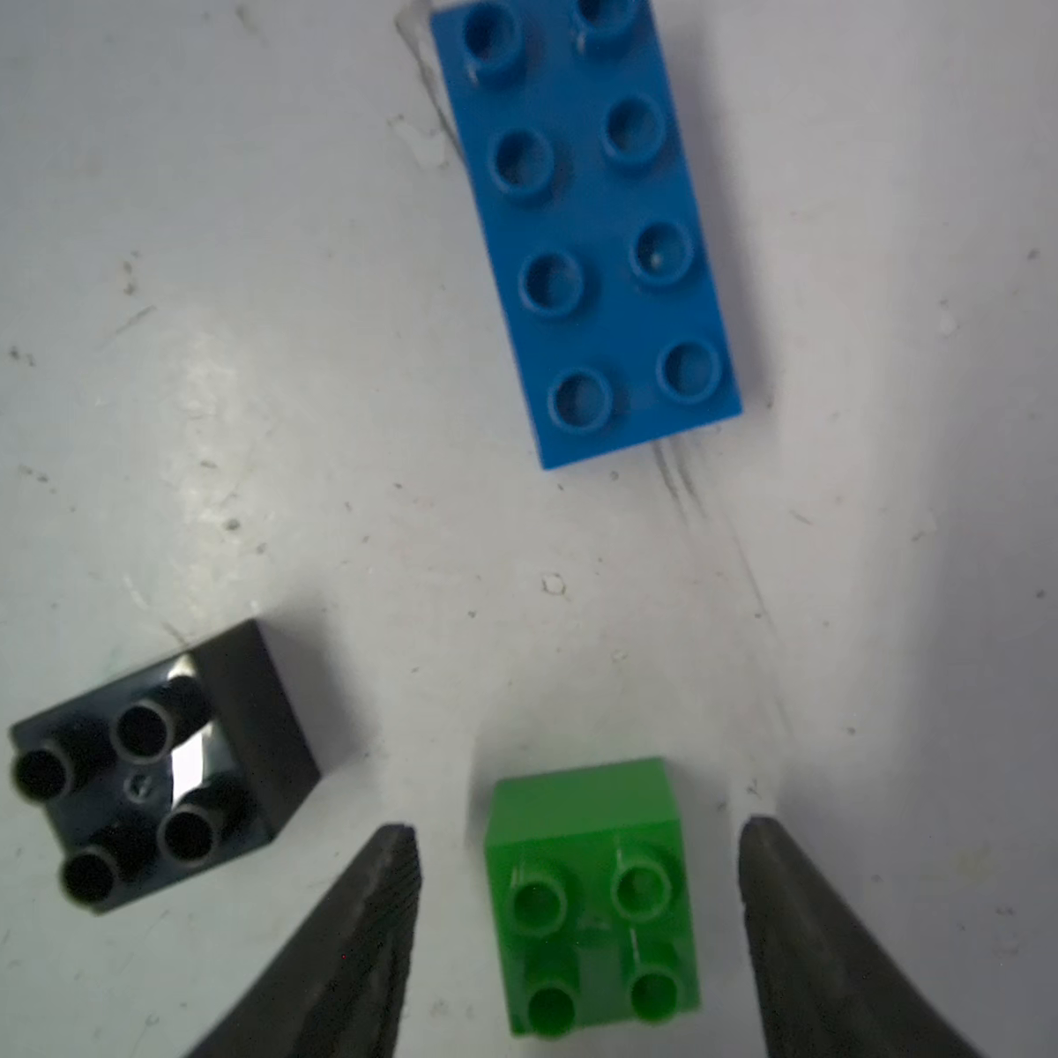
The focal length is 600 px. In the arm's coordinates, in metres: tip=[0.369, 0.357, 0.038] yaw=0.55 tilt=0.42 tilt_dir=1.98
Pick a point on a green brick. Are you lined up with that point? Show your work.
Green brick: pixel (584, 831)
Going straight down, the gripper lands at: (574, 851)
Offset right in the image ~ 0.002 m
Offset up in the image ~ 0.003 m
Image right, in the arm's axes = (cos(yaw), sin(yaw)) = (cos(0.55), sin(0.55)) = (0.853, 0.523)
Image up, in the arm's axes = (-sin(yaw), cos(yaw)) = (-0.523, 0.853)
Move = offset right * image right + offset up * image up = 0.002 * (0.853, 0.523) + 0.003 * (-0.523, 0.853) = (0.000, 0.004) m
New position = tip + move = (0.369, 0.357) + (0.000, 0.004) = (0.369, 0.361) m
Distance to move = sqrt(0.000**2 + 0.004**2) = 0.004 m
Lined up (within 0.02 m)? 0.004 < 0.02, so yes
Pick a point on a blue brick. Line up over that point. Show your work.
Blue brick: pixel (555, 68)
Going straight down, the gripper lands at: (574, 851)
Offset right in the image ~ -0.004 m
Offset up in the image ~ 0.113 m
Image right, in the arm's axes = (cos(yaw), sin(yaw)) = (cos(0.55), sin(0.55)) = (0.853, 0.523)
Image up, in the arm's axes = (-sin(yaw), cos(yaw)) = (-0.523, 0.853)
Move = offset right * image right + offset up * image up = -0.004 * (0.853, 0.523) + 0.113 * (-0.523, 0.853) = (-0.063, 0.094) m
New position = tip + move = (0.369, 0.357) + (-0.063, 0.094) = (0.306, 0.451) m
Distance to move = sqrt((-0.063)**2 + 0.094**2) = 0.113 m
Lined up to begin with (within 0.02 m)? 0.113 >= 0.02, so no
